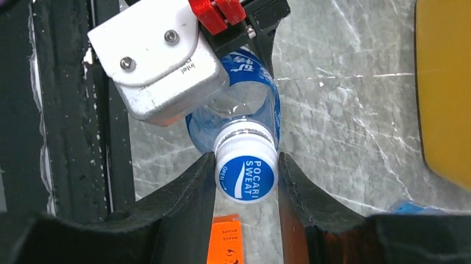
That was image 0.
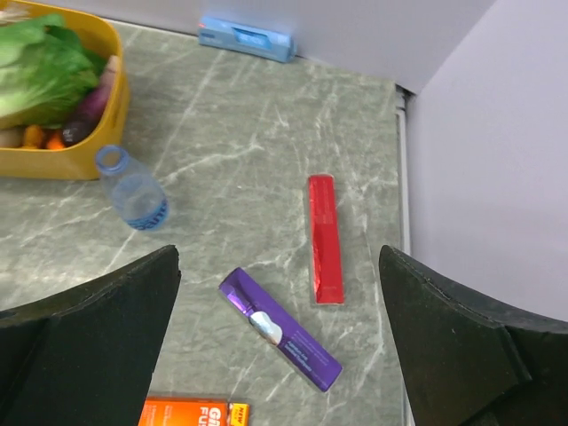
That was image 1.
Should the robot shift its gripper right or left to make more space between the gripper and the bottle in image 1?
right
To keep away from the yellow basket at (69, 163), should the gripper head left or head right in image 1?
right
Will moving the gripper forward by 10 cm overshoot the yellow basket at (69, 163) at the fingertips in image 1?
No
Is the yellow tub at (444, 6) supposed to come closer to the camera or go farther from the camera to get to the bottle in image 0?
closer
